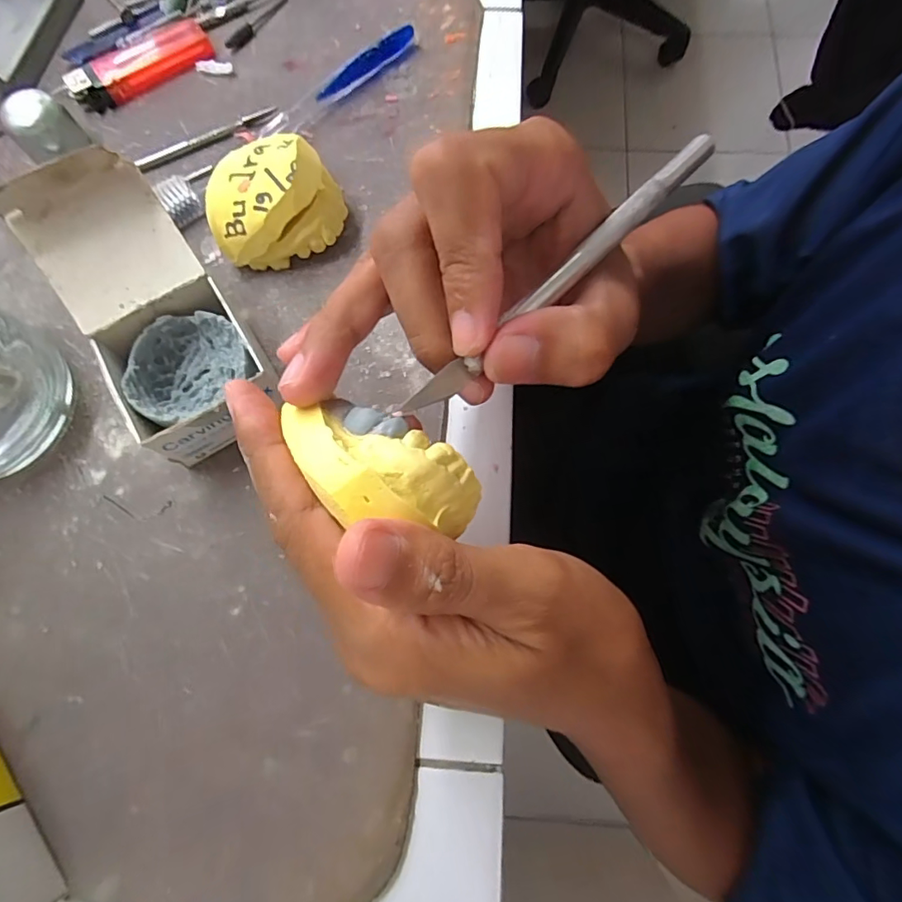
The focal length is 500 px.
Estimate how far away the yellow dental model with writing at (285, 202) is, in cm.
23.7
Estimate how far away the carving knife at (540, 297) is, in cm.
14.7
